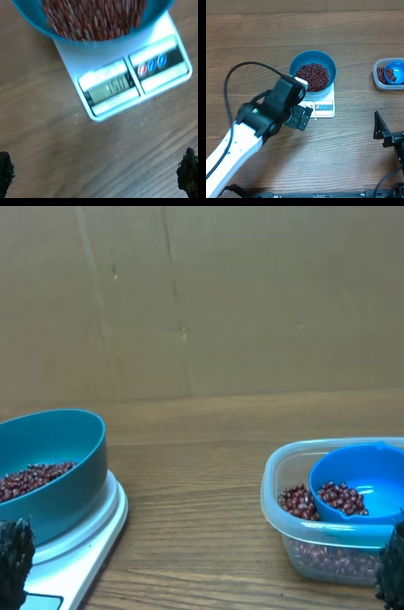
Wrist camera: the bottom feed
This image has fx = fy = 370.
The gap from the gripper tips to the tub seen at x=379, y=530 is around 18.2 centimeters.
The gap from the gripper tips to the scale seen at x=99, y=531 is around 27.8 centimeters.
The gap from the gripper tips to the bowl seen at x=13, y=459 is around 37.9 centimeters.
